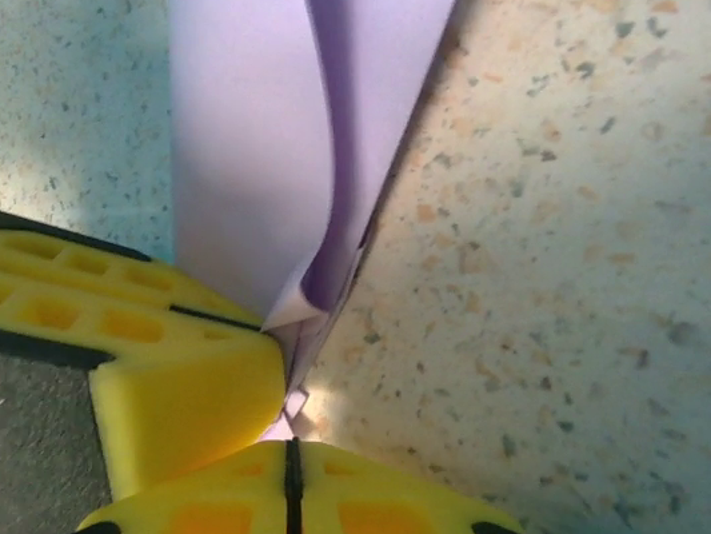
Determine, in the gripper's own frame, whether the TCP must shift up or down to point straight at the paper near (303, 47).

It's up in the gripper's frame.

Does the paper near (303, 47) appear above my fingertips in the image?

Yes.

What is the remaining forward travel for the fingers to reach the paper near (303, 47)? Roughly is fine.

That'd be 0.02 m.

